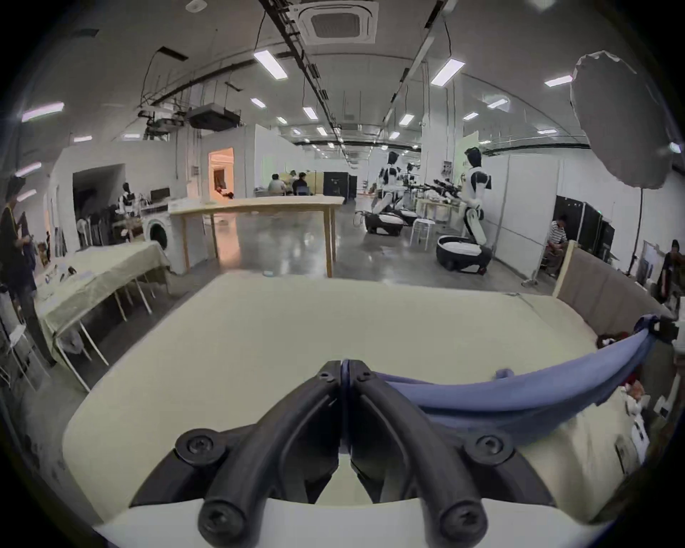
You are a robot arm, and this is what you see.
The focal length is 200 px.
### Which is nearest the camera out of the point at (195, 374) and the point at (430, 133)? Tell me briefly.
Going with the point at (195, 374).

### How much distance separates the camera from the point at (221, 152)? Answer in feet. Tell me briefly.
Somewhere near 17.8 ft.

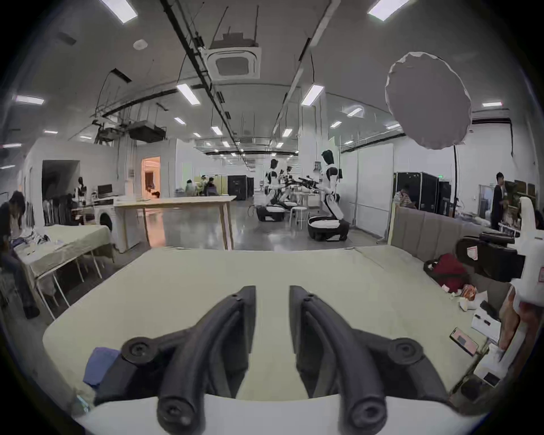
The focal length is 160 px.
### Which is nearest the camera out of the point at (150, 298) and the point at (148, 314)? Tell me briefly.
Going with the point at (148, 314).

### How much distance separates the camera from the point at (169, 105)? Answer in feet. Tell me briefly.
Somewhere near 18.0 ft.

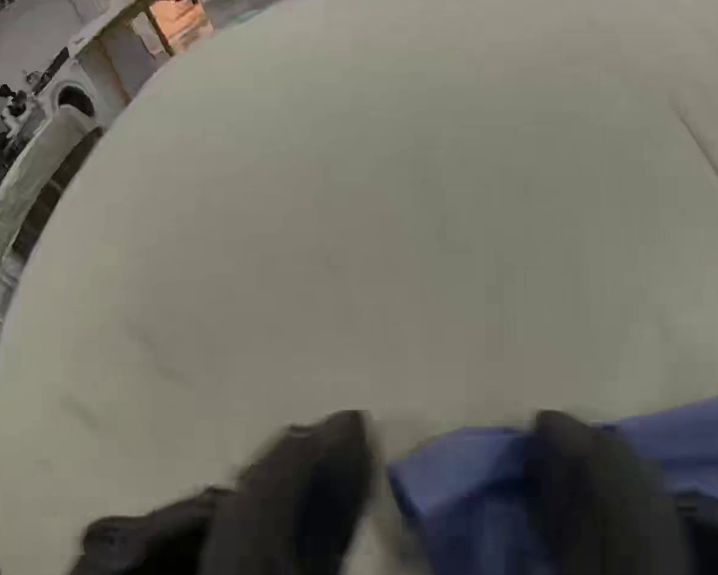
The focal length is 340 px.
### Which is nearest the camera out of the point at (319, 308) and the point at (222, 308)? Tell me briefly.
Going with the point at (319, 308).

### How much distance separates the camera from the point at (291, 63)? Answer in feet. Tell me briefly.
Somewhere near 1.1 ft.

